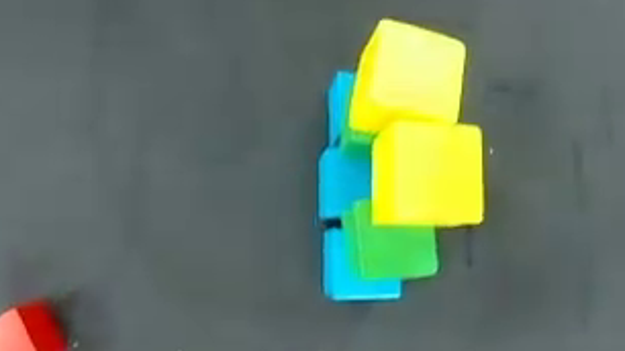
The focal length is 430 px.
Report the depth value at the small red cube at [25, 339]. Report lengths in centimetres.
The camera is 15.3cm from the small red cube at [25, 339].
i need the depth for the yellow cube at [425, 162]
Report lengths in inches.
Its depth is about 5.0in.
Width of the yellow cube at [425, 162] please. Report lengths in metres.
About 0.035m across.
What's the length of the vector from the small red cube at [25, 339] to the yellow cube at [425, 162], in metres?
That's roughly 0.189m.
